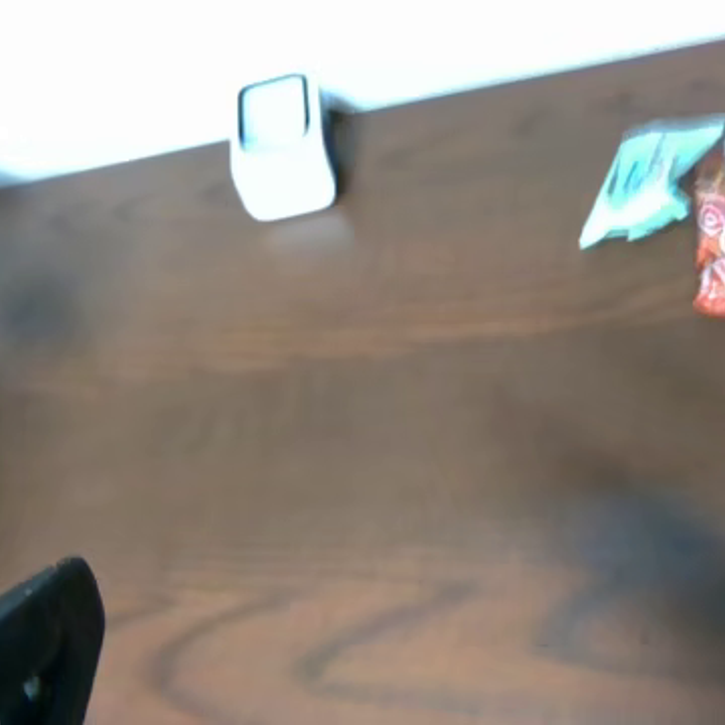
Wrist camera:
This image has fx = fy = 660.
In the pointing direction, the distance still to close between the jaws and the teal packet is 41.6 cm.
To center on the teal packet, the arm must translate right.
